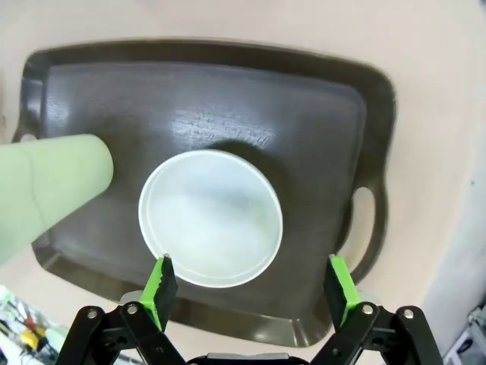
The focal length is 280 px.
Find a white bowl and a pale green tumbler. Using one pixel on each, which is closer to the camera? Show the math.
White bowl: pixel (209, 212), depth ≈ 24.8 cm
Pale green tumbler: pixel (51, 176), depth ≈ 17.2 cm
Depths: 17.2 < 24.8
Closer: pale green tumbler
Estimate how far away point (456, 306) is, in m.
1.23
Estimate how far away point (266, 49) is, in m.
0.19
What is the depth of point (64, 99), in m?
0.24
